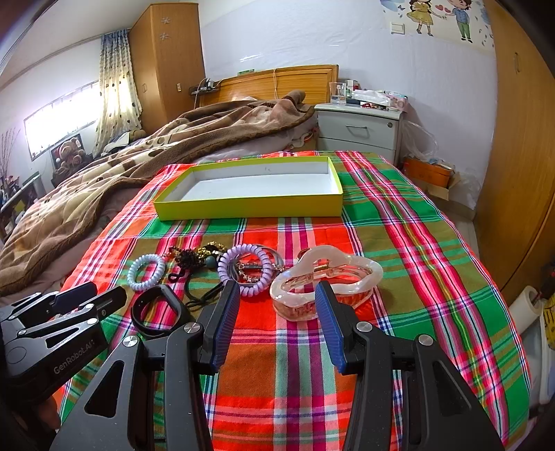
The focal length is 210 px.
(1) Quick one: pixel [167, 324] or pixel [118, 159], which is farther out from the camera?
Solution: pixel [118, 159]
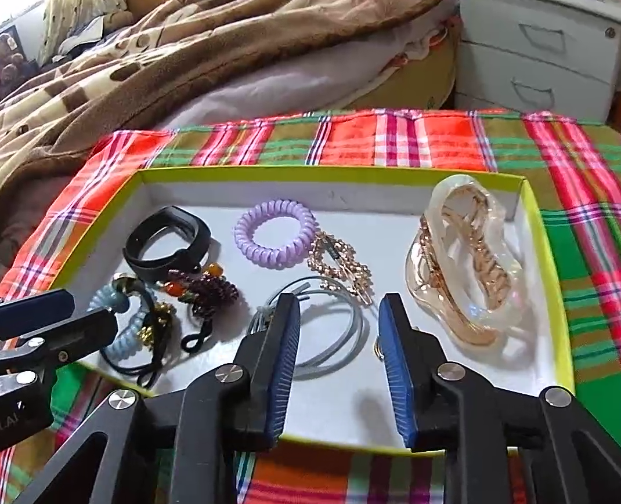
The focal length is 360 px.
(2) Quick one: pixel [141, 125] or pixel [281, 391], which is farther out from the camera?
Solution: pixel [141, 125]
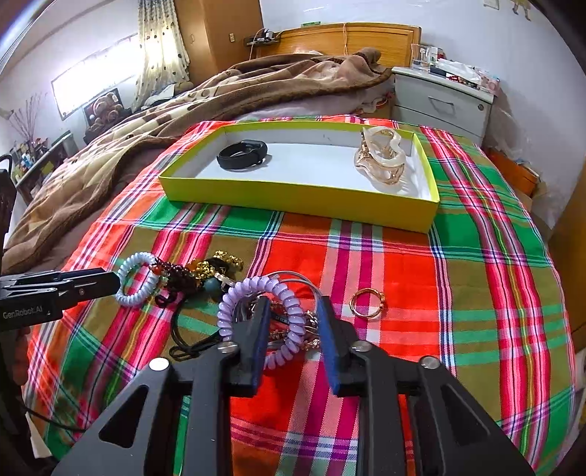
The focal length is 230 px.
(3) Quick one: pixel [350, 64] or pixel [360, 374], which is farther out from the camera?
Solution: pixel [350, 64]
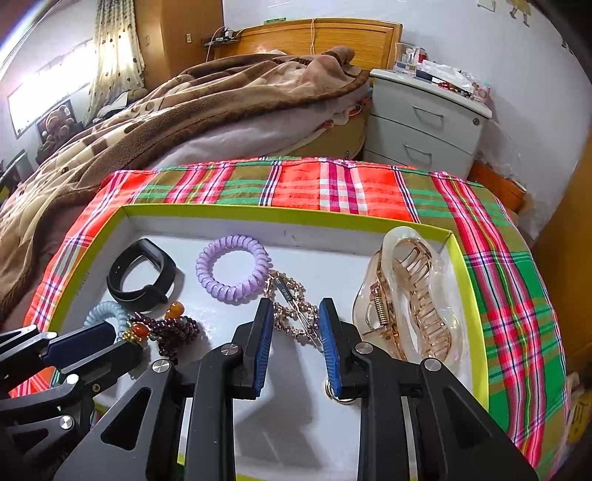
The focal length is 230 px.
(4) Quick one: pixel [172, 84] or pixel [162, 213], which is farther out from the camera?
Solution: pixel [172, 84]
